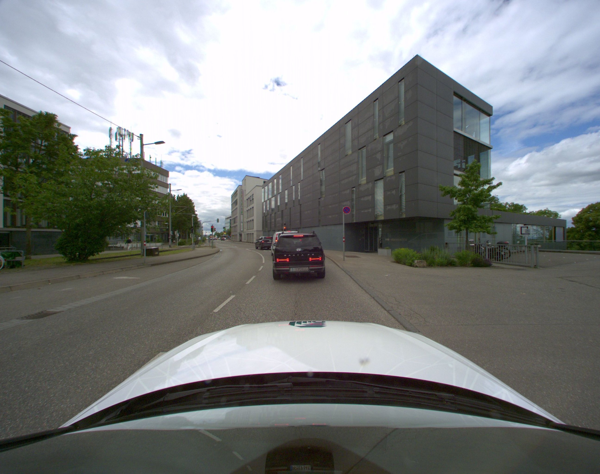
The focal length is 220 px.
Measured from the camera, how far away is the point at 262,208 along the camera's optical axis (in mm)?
57586

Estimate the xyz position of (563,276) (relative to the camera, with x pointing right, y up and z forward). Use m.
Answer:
(9.70, -1.50, 8.41)

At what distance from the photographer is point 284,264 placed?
7409 millimetres

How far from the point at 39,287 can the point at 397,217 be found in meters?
17.8

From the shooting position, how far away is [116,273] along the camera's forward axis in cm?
1000

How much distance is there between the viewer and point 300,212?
31.8 metres

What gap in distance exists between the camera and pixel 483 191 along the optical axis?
10735mm

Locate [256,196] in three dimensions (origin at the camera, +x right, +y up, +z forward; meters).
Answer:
(-12.04, 9.82, 56.90)

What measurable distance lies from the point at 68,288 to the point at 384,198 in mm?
17415

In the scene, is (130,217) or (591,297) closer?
(591,297)

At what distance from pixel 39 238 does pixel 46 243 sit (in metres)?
0.62

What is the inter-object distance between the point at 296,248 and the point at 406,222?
14884mm

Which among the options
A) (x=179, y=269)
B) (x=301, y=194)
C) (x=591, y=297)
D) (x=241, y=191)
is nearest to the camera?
(x=591, y=297)

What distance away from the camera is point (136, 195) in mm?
13454

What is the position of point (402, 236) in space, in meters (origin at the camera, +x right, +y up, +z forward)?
(8.53, -0.07, 19.42)

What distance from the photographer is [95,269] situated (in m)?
10.1

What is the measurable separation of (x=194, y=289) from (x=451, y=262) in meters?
12.2

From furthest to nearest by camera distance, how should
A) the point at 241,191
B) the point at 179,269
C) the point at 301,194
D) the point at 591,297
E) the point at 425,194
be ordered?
the point at 241,191
the point at 301,194
the point at 425,194
the point at 179,269
the point at 591,297

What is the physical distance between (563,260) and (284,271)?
18.1 metres

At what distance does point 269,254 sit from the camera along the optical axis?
805 inches

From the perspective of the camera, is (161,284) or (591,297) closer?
(591,297)

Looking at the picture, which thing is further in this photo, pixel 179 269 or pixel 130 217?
pixel 130 217

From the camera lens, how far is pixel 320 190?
26.3 metres
